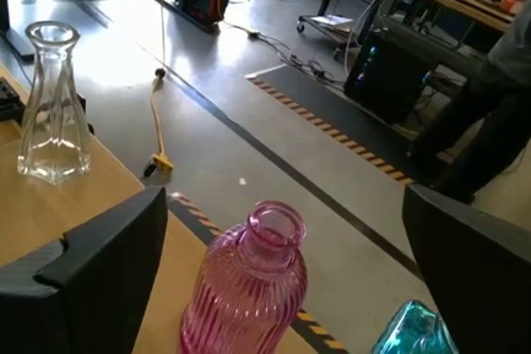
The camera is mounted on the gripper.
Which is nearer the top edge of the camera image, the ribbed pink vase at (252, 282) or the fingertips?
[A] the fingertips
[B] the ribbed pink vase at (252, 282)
A
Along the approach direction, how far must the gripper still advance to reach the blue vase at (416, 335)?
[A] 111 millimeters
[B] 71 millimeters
B
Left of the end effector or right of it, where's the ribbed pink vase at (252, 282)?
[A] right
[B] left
B
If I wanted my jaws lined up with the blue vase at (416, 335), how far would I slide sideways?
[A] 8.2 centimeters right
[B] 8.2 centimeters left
A
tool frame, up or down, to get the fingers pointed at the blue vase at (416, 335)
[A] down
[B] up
A
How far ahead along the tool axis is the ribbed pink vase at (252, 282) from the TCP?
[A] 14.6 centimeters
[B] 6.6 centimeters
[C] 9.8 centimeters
B
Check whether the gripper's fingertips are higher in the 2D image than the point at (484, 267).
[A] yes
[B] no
A
